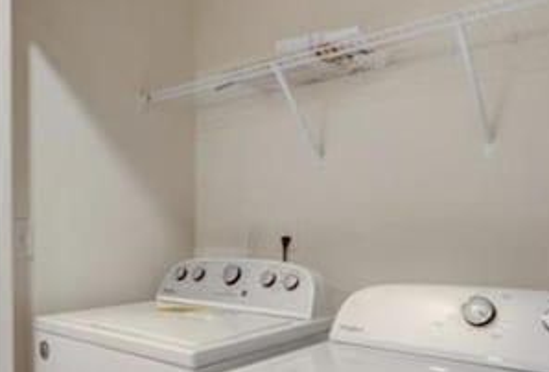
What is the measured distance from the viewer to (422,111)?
1.67 meters

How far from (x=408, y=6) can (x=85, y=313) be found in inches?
51.0

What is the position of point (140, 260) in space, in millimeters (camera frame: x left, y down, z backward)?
(518, 288, -1881)

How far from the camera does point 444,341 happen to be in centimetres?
130

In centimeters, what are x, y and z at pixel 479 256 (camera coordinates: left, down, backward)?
(-56, 21, -155)

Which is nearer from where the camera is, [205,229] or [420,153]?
[420,153]

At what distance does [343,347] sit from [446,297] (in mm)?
290

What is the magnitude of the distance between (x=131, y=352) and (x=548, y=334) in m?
0.94

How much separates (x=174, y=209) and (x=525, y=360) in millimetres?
1296

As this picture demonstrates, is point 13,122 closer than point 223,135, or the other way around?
point 13,122

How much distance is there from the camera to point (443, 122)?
1.63 m

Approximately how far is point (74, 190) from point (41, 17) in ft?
1.88

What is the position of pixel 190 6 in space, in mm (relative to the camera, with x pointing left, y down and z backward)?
(334, -674, -1982)

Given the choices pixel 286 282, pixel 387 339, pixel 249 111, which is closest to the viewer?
pixel 387 339

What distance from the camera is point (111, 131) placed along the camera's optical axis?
1.81 meters

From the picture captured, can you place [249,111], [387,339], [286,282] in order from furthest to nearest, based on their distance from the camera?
1. [249,111]
2. [286,282]
3. [387,339]

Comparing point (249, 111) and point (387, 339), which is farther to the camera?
point (249, 111)

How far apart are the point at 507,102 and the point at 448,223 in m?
0.36

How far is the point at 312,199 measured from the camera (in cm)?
187

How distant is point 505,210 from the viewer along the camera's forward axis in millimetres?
1520

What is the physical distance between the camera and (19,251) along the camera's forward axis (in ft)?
4.86

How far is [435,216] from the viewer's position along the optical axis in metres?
1.63

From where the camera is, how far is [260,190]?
199 centimetres
